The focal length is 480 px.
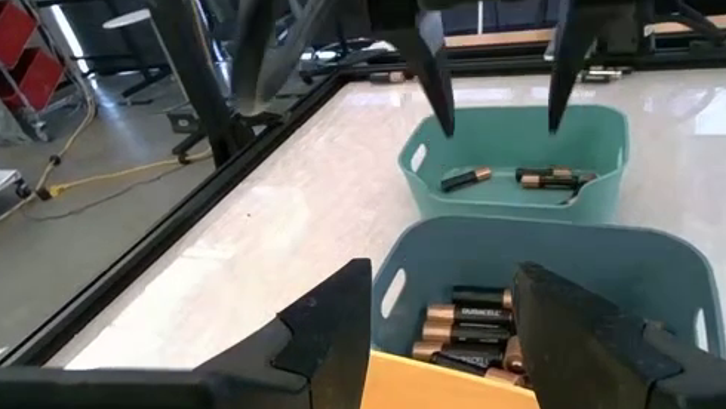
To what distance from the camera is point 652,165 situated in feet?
1.239

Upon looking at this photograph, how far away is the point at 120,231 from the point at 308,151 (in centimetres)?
210.3

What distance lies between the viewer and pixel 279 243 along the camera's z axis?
41.2 centimetres

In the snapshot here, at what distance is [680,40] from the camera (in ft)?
1.692

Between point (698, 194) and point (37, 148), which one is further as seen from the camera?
point (37, 148)

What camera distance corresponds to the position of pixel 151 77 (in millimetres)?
3983

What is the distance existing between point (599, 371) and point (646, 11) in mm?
561

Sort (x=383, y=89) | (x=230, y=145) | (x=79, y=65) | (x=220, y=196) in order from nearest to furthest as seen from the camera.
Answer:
(x=220, y=196), (x=383, y=89), (x=230, y=145), (x=79, y=65)

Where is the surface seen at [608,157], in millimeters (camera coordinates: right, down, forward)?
(185, -35, 352)

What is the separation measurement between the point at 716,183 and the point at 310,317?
1.255ft

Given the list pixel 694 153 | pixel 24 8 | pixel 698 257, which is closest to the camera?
pixel 698 257

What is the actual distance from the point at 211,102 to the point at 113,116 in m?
2.051

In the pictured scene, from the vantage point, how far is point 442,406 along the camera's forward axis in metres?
0.214

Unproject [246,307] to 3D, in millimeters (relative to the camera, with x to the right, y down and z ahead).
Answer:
(-85, 75, 357)

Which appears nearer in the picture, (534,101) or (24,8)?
(534,101)

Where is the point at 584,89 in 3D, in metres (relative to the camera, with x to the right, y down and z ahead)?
(0.243, -0.126, 0.510)

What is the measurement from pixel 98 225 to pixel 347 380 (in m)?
2.688

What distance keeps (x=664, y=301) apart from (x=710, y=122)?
253 millimetres

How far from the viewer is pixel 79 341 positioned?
0.369m

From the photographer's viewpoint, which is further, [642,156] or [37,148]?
[37,148]

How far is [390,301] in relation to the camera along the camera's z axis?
0.304m

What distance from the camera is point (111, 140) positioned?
3.466 m

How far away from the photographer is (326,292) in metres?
0.087
